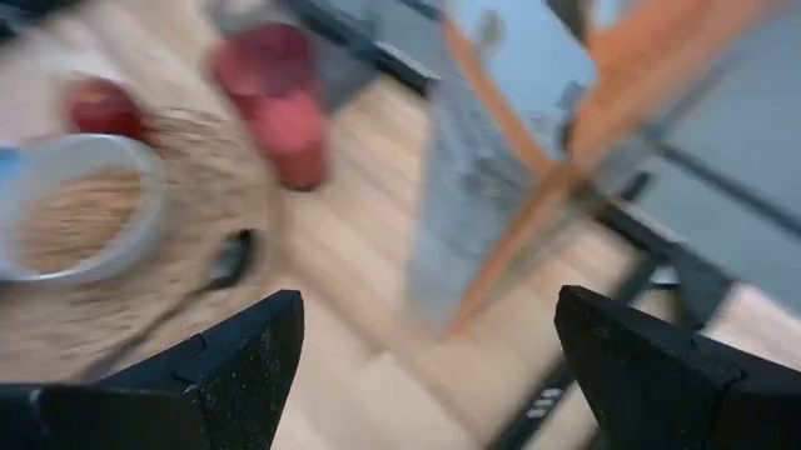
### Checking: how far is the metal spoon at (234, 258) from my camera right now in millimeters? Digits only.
388

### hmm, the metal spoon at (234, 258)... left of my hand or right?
left

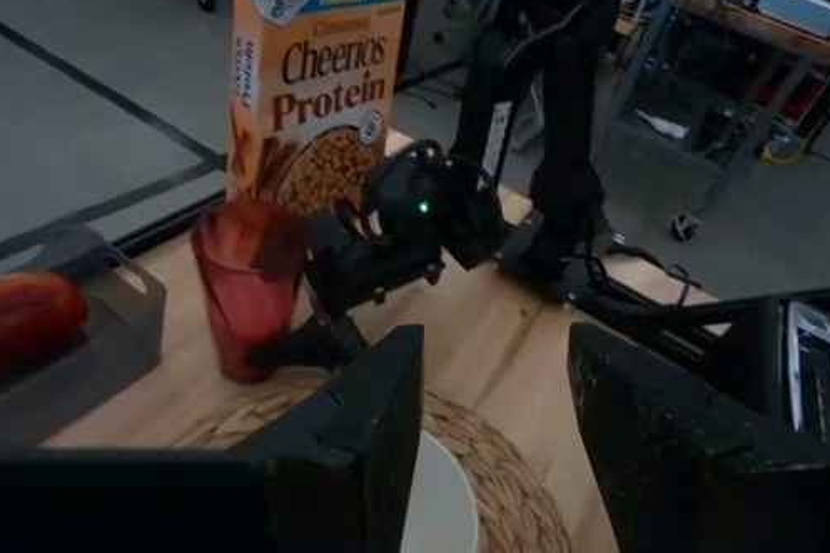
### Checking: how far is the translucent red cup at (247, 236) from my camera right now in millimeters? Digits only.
469

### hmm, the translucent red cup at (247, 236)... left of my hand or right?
left

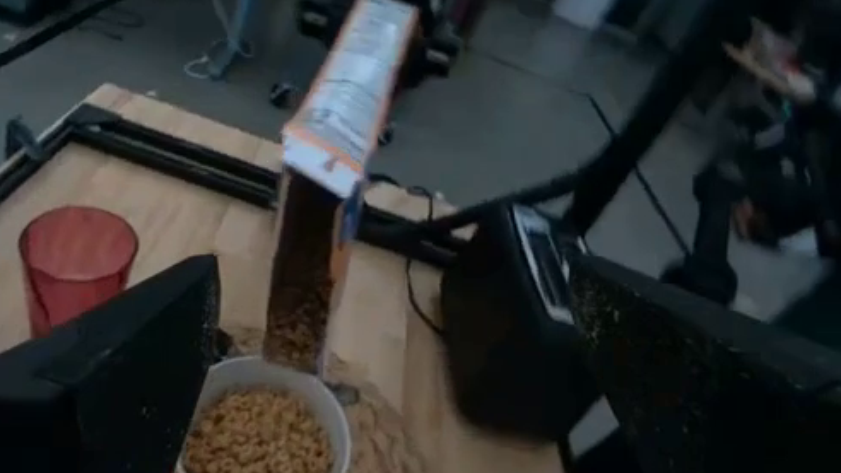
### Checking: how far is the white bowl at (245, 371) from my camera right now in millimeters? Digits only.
508

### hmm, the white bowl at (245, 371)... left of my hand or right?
left

